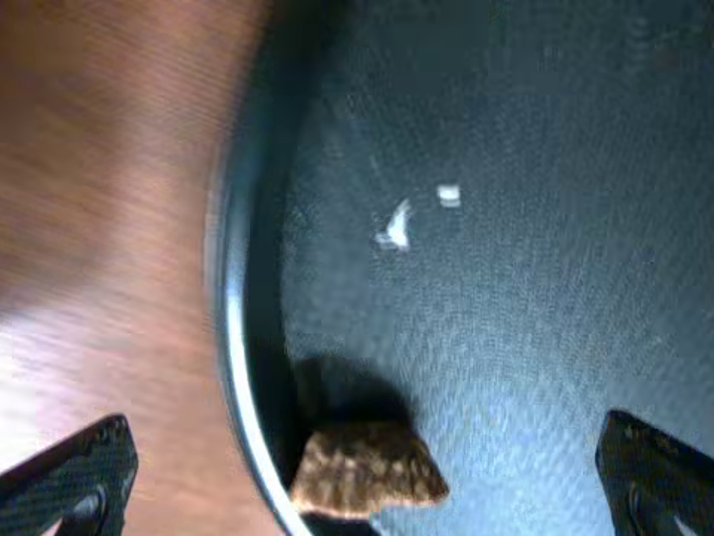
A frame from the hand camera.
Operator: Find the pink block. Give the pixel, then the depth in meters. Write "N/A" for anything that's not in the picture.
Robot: N/A
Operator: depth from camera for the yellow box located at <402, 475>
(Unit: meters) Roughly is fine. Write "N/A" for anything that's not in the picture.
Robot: N/A
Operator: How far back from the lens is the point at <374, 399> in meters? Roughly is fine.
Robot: Its depth is about 0.16 metres.
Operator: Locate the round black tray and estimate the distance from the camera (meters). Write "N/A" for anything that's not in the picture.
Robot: <238, 298>, 0.13 metres
